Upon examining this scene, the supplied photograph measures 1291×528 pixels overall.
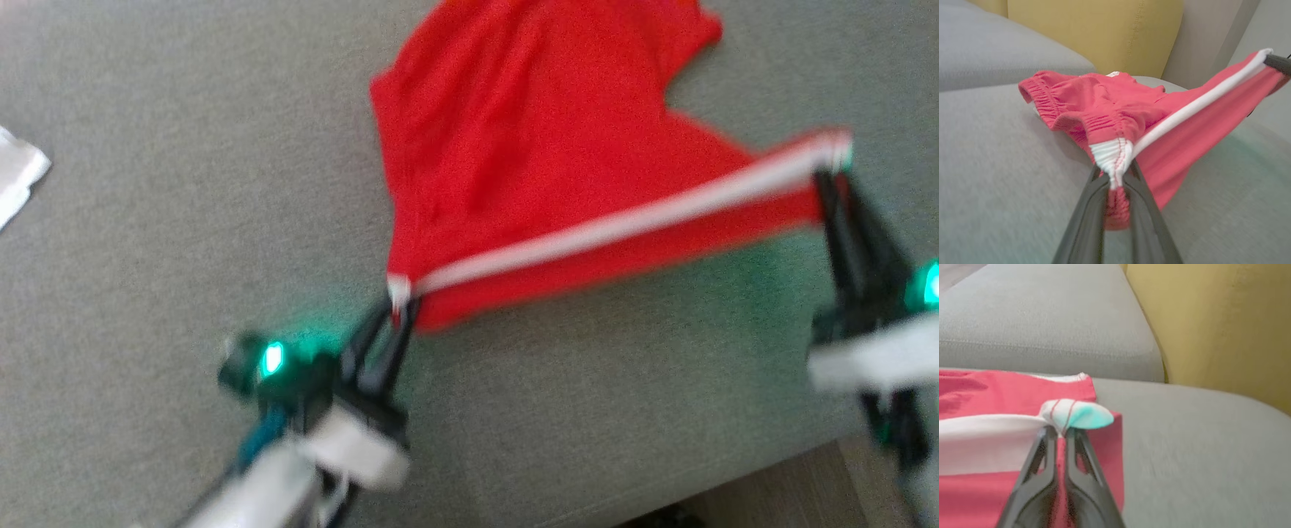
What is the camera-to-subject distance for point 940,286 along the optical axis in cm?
208.3

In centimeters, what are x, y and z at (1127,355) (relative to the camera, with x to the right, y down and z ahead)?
(2.3, -7.7, 62.3)

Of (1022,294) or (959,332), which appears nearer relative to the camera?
(959,332)

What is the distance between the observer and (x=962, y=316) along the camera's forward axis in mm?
608

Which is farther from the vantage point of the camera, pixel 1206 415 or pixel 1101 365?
pixel 1101 365

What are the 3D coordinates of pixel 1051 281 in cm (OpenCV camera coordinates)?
(-18.1, -32.8, 89.1)

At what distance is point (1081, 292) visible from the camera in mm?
842

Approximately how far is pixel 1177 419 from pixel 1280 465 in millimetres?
104

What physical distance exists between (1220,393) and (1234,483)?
0.203 meters

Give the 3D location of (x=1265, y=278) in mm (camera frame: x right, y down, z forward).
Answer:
(207, -164, 487)

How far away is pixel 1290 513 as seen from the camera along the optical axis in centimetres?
27.3

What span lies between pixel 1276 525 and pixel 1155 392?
0.677 feet

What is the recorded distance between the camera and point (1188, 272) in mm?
638

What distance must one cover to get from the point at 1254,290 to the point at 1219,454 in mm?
290

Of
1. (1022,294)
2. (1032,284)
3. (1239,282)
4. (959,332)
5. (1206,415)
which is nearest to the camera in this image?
(1206,415)

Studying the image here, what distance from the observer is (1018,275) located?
3.002ft

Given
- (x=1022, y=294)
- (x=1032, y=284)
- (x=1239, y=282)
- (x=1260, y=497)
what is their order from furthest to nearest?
1. (x=1032, y=284)
2. (x=1022, y=294)
3. (x=1239, y=282)
4. (x=1260, y=497)

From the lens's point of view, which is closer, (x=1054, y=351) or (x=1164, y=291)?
(x=1054, y=351)

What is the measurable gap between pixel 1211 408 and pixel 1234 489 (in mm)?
145

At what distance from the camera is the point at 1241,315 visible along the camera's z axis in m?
0.517

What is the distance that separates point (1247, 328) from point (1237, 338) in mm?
19

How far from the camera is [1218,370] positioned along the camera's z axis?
1.854 feet

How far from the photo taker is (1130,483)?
25.8cm
